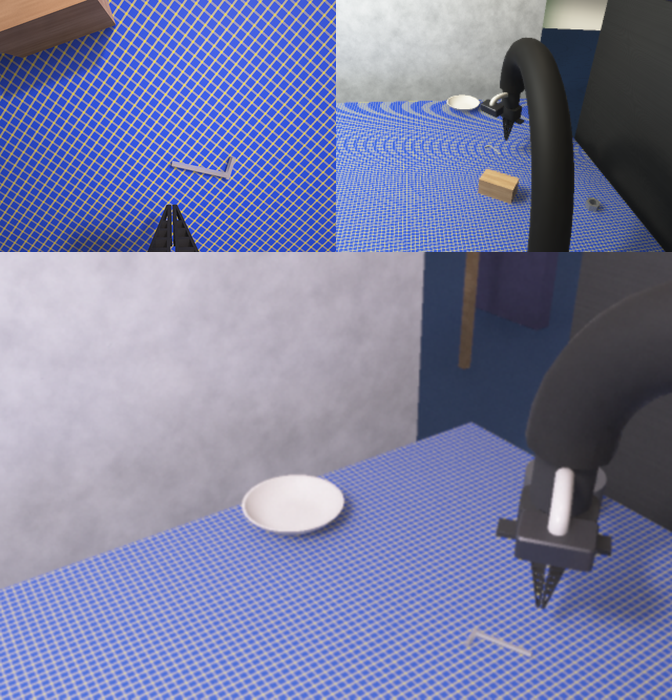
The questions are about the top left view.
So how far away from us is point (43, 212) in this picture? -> It's about 18.9 centimetres away.
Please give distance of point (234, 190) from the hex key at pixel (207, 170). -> It comes to 3.8 centimetres.
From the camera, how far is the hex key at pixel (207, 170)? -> Looks like 17.6 centimetres.
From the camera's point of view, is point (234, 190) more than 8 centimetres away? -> yes
